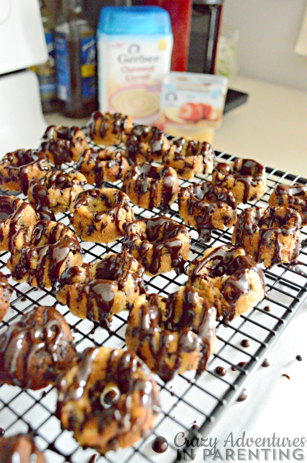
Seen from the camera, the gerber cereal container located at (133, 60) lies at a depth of 94.1 centimetres.
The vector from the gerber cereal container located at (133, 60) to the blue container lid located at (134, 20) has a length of 5.8 centimetres.
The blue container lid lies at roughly 91.5 centimetres from the camera.
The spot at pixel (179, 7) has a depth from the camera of 96.8 centimetres.
